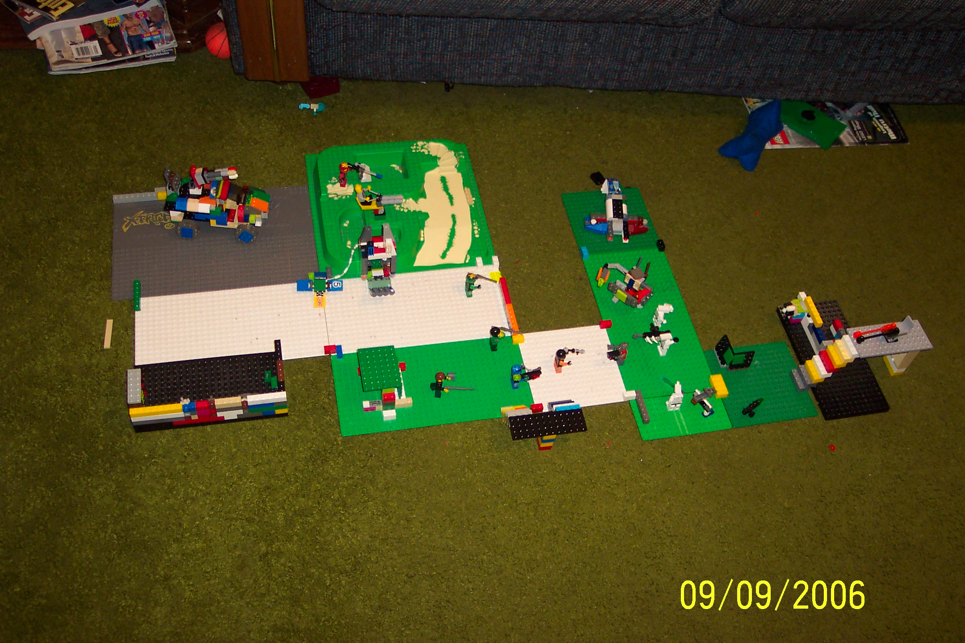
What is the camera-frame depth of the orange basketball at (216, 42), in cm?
169.8
